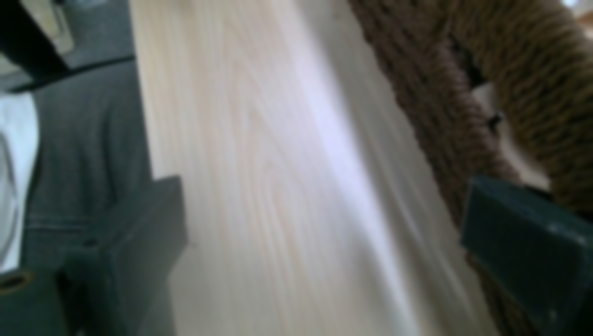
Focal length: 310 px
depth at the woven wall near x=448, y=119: 14 cm
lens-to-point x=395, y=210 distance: 17 cm
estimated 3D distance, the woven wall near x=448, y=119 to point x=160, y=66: 19 cm
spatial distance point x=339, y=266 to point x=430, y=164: 8 cm
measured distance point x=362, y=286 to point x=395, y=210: 4 cm
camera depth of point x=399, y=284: 16 cm
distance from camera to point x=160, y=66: 22 cm
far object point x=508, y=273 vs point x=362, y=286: point x=362, y=286
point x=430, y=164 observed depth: 18 cm
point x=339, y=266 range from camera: 16 cm
